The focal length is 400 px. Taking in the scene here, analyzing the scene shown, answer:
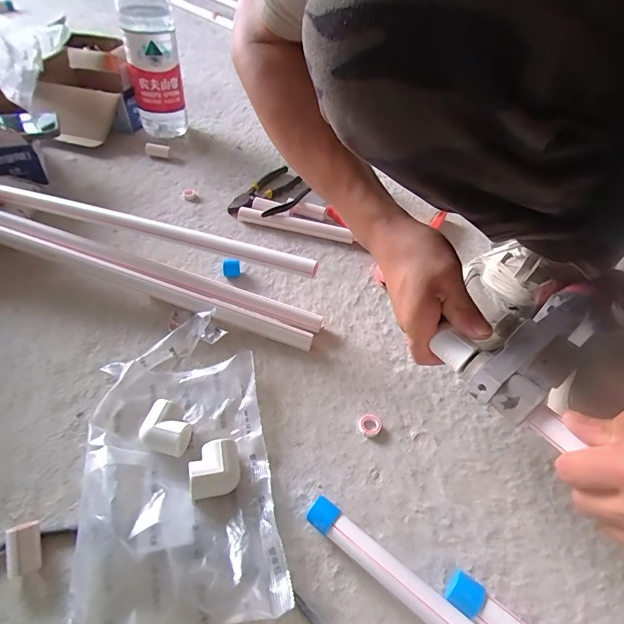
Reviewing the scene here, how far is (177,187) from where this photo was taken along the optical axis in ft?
2.150

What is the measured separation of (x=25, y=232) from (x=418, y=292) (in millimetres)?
457

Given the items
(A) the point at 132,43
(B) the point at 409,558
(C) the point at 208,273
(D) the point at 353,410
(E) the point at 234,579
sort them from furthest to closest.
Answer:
(A) the point at 132,43 > (C) the point at 208,273 > (D) the point at 353,410 > (B) the point at 409,558 > (E) the point at 234,579

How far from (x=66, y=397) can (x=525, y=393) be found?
1.353 ft

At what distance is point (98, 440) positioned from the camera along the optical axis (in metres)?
0.339

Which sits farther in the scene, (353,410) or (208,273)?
(208,273)

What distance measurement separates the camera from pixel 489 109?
192 millimetres

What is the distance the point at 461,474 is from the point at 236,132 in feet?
2.434

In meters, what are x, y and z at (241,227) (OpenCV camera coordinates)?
(-0.106, -0.127, 0.595)

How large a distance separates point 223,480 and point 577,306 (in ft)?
1.168

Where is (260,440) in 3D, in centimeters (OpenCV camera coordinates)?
(-4.7, 11.9, 36.6)

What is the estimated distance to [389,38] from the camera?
0.172m

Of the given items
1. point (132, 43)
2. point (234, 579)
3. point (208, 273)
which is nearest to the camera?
point (234, 579)

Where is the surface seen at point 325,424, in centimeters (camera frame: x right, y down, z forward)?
(1.4, 11.1, 39.0)

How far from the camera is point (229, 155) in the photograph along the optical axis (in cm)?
73.6

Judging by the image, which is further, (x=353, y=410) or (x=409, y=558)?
(x=353, y=410)

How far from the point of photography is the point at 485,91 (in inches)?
7.32

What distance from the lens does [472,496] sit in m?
0.353

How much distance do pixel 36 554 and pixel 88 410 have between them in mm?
125

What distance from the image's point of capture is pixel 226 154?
0.738 m

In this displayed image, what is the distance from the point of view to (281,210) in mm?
588

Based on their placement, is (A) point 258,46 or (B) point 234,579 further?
(A) point 258,46
